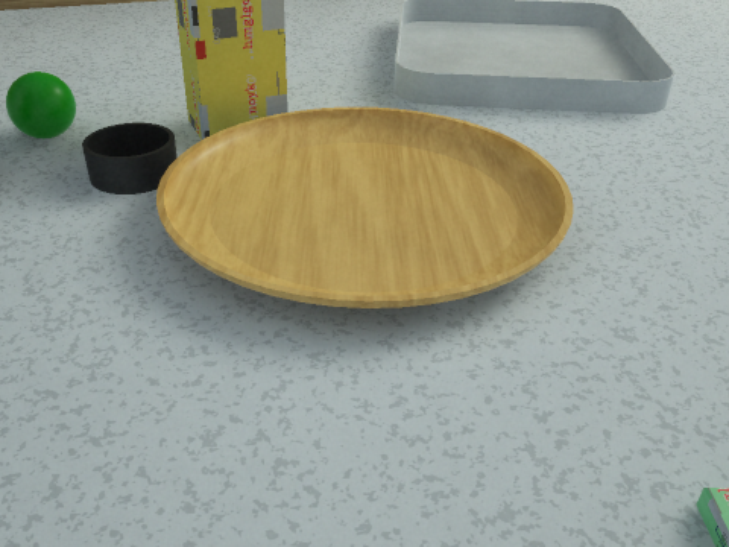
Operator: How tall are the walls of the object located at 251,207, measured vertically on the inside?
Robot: about 1.4 cm
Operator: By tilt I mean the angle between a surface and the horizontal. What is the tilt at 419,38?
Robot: about 0°
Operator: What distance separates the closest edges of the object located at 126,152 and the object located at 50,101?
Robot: about 4.3 cm
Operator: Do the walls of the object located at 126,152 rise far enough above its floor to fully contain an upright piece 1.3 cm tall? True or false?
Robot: true
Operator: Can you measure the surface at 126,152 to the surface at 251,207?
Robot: about 11.1 cm
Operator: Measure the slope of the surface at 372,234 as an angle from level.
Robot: about 0°
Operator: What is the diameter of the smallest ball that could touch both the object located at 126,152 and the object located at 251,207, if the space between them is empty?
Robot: about 0.8 cm
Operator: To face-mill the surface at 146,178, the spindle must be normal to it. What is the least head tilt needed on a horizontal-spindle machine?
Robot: about 1°
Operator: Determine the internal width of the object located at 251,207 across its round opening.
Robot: about 21.3 cm
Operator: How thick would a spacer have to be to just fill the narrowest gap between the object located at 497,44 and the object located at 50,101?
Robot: about 23.2 cm
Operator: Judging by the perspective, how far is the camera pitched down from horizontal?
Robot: about 34°
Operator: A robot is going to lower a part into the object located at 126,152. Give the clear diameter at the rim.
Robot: about 4.7 cm
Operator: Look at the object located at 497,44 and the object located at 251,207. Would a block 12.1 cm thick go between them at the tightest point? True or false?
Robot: false
